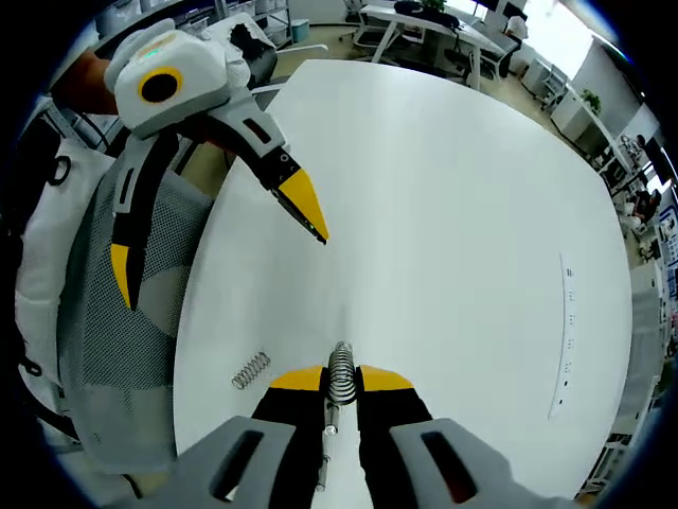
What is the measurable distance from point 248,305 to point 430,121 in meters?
0.410

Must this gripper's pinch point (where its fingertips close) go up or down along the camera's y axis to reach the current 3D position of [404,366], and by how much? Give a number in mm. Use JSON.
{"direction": "down", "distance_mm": 48}

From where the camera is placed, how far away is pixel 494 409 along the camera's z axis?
0.624ft

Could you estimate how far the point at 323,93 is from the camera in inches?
13.40

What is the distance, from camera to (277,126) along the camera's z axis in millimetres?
126

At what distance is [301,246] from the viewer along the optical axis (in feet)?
0.817

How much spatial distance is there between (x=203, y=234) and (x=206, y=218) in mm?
35

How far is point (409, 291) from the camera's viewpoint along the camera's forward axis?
0.236m

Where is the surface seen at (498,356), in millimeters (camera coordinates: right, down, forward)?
(194, 118, 211)

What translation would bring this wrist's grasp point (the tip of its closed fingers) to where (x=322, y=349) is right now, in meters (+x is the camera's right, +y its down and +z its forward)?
(-0.025, 0.028, 0.092)

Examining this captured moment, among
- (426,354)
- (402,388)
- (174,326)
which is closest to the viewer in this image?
(402,388)

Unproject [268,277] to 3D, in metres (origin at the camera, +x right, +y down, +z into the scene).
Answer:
(-0.083, 0.016, 0.238)

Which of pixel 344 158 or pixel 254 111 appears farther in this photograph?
pixel 344 158

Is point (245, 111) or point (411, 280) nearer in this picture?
point (245, 111)

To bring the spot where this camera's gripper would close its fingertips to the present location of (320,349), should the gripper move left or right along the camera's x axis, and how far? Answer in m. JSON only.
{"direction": "left", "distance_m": 0.027}

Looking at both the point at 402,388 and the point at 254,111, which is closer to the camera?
the point at 402,388

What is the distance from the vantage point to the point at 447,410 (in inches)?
7.67

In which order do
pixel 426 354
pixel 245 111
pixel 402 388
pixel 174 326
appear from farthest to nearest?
pixel 174 326
pixel 426 354
pixel 245 111
pixel 402 388

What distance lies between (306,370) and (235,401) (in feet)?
0.585

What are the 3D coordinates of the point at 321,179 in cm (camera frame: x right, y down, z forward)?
(-2.8, -10.7, 27.5)

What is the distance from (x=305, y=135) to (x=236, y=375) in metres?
0.341

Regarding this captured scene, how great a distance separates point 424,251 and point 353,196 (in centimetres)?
10.9

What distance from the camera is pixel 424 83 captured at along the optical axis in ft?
1.210

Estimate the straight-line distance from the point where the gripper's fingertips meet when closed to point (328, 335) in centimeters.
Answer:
9.9

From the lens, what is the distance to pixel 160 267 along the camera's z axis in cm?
22.2

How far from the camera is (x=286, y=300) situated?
231mm

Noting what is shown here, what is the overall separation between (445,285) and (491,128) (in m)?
0.377
